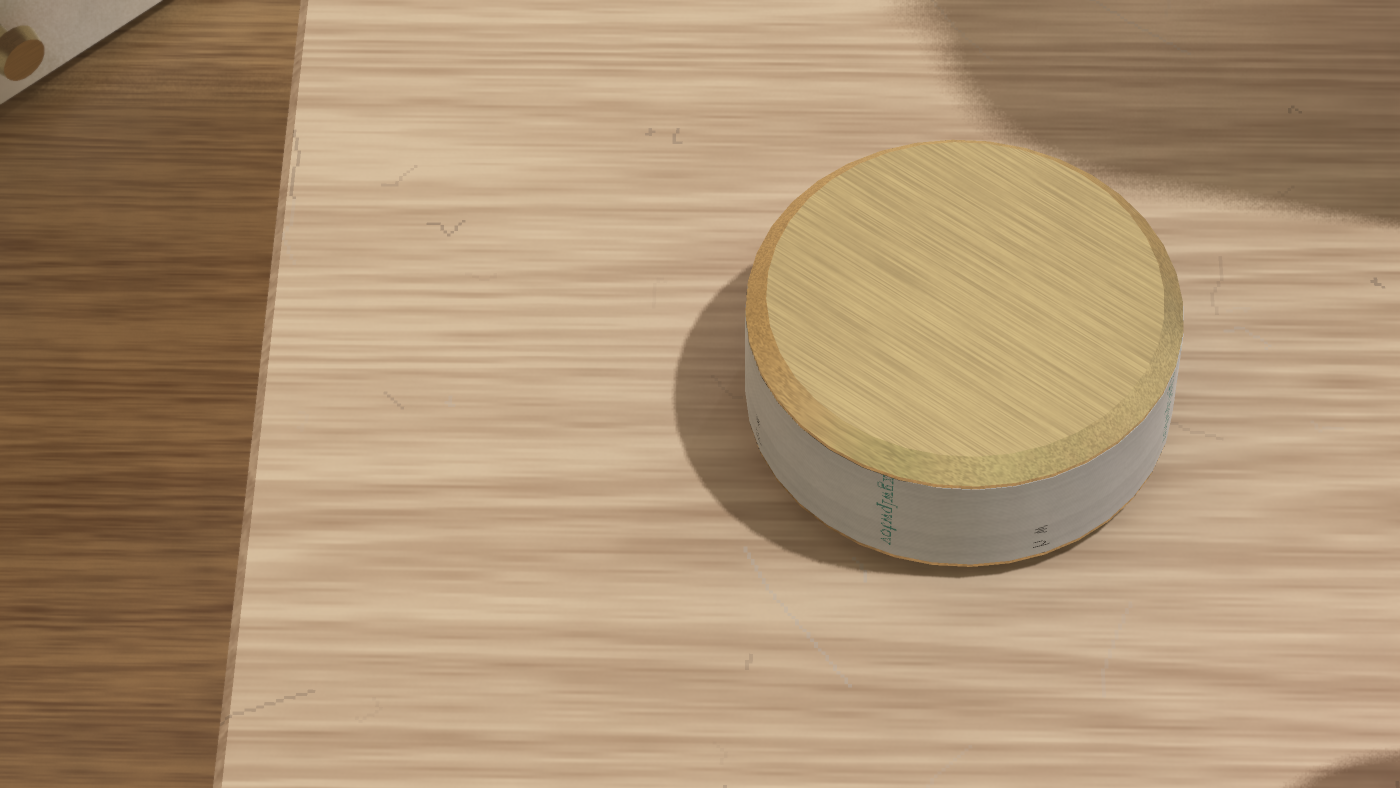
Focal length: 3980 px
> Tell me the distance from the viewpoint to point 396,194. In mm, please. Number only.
831
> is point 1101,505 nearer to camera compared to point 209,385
yes
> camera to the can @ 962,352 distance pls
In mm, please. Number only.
761
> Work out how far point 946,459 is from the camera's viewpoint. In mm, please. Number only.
747
